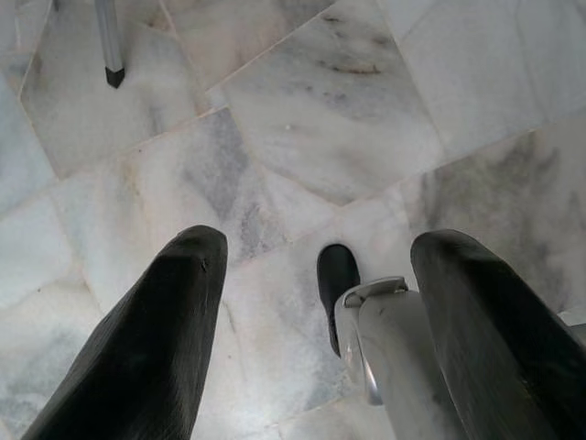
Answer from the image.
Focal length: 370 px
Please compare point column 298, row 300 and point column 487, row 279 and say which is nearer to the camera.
point column 487, row 279
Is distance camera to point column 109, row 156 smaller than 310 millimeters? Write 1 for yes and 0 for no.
0
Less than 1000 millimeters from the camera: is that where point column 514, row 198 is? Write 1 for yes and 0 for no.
1
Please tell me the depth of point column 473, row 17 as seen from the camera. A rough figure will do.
about 638 millimeters
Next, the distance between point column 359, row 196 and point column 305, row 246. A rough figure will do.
about 126 millimeters
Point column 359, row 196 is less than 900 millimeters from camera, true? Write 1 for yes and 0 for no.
1
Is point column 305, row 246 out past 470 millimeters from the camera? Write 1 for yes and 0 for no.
1
